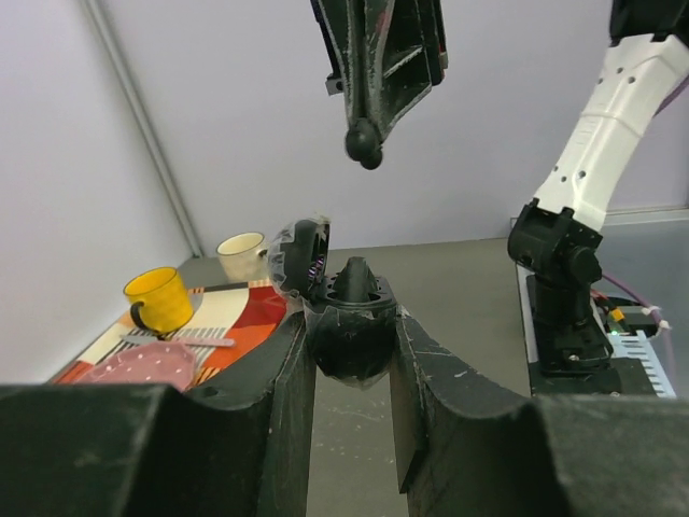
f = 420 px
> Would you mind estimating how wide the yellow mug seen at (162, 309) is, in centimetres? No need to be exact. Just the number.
9
